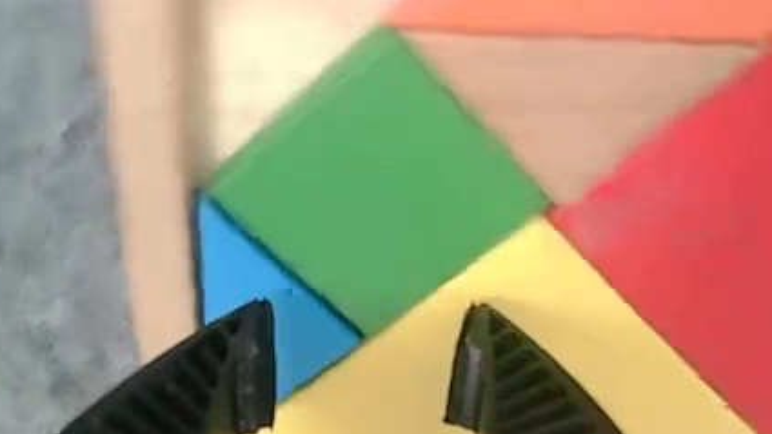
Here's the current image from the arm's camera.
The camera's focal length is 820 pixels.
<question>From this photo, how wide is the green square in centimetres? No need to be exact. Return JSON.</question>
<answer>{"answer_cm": 4}</answer>
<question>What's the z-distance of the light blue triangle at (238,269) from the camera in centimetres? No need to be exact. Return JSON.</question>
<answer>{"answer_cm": 13}</answer>
